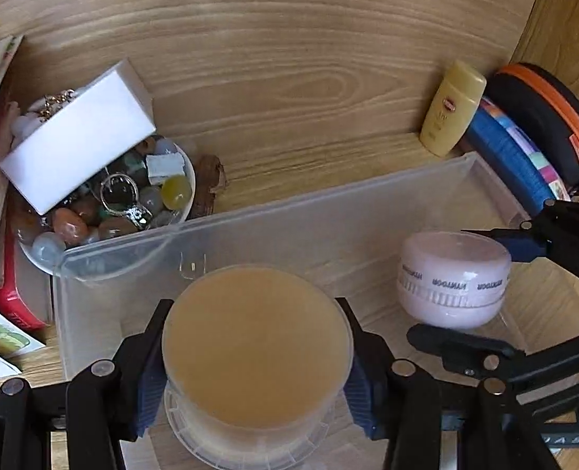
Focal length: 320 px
[request] I'd like the distance from the camera to pixel (488, 183). Measure in inches. Leave out the unit.
[reply] 7.6
[request] Depth estimate for pixel (260, 58), please. Measure in inches. Leave out the unit.
[reply] 7.7
[request] Pixel (115, 332) is how far from the camera? Measure in inches. Leave out the unit.
[reply] 6.3
[request] Give me the direct distance from pixel (200, 138) to pixel (115, 332). Measure in inches. Leave out the unit.
[reply] 5.8
[request] please estimate depth for pixel (249, 158)
Measure in inches. Leave out the unit.
[reply] 10.3
